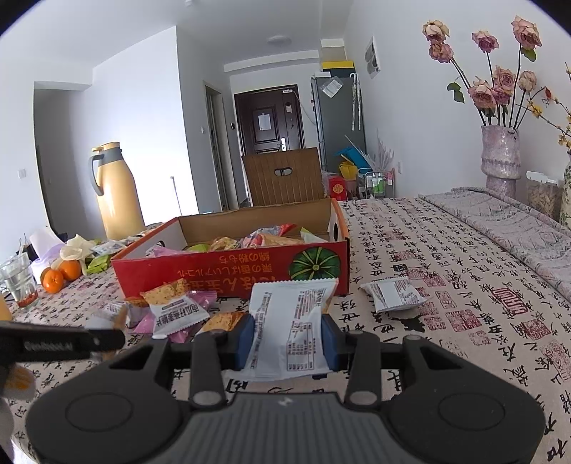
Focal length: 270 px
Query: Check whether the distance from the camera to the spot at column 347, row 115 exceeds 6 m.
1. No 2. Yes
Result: 1
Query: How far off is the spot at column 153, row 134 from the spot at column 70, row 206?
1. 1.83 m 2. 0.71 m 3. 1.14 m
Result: 1
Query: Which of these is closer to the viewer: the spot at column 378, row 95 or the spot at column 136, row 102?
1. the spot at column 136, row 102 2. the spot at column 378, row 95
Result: 2
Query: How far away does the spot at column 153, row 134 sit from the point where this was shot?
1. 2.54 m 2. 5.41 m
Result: 1
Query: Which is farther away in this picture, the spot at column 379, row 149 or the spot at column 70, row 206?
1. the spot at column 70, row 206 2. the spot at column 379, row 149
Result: 1
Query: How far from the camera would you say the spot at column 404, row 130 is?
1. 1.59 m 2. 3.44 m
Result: 1
